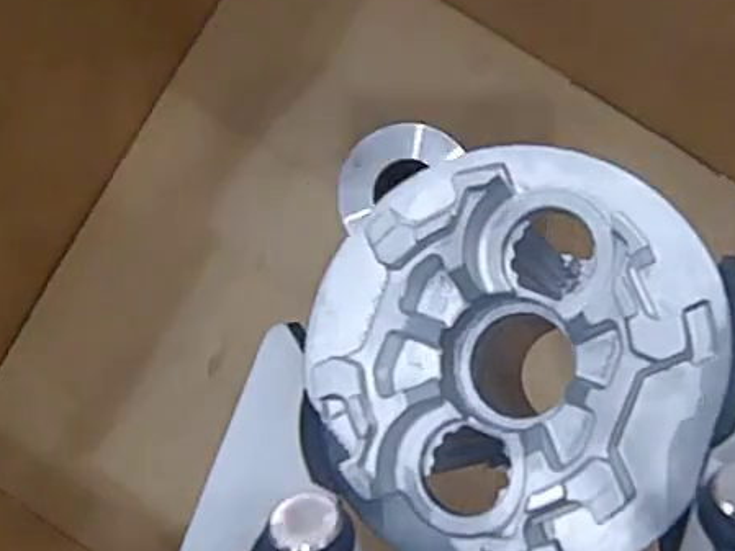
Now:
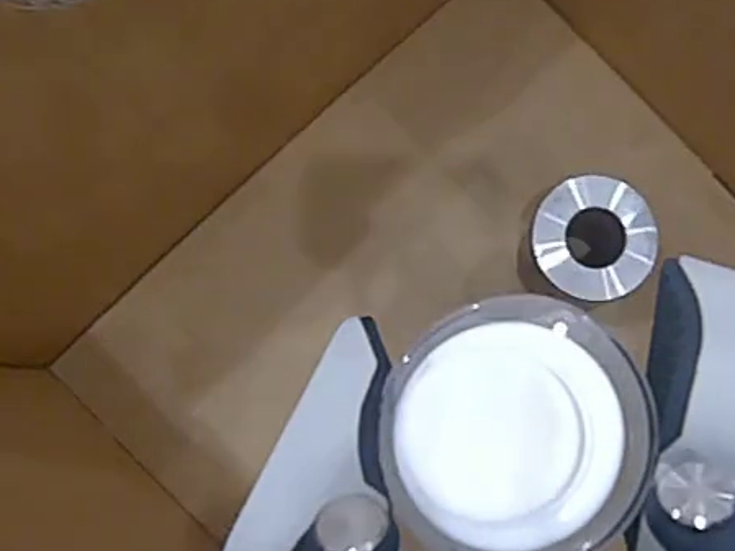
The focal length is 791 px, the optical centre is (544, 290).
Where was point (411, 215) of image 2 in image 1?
[264, 212]
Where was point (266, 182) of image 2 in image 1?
[112, 216]
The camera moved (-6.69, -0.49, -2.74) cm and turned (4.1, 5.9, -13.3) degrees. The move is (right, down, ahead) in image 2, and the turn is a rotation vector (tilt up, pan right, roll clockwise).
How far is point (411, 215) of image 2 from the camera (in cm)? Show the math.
In image 1: (264, 212)
Lens distortion: small
With the camera's turn undone = (264, 212) rotated by (-4.1, -5.9, 13.3) degrees = (192, 192)
Parallax in x = 192 - 411 = -219 px
Pixels from centre = 192 - 544 = -352 px
Depth = (focal length * move right - pixels from centre * move ahead) / parallax = (791 * (-6.69) - (-352) * (-2.74)) / (-219) = (-5291.79 - 964.48) / (-219) = -6256.27 / (-219) = 28.6 cm
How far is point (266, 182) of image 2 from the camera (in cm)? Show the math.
In image 1: (112, 216)
Lens distortion: small
With the camera's turn undone = (112, 216) rotated by (-4.1, -5.9, 13.3) degrees = (29, 157)
Parallax in x = 29 - 266 = -237 px
Pixels from centre = 29 - 544 = -515 px
Depth = (focal length * move right - pixels from centre * move ahead) / parallax = (791 * (-6.69) - (-515) * (-2.74)) / (-237) = (-5291.79 - 1411.1) / (-237) = -6702.89 / (-237) = 28.3 cm
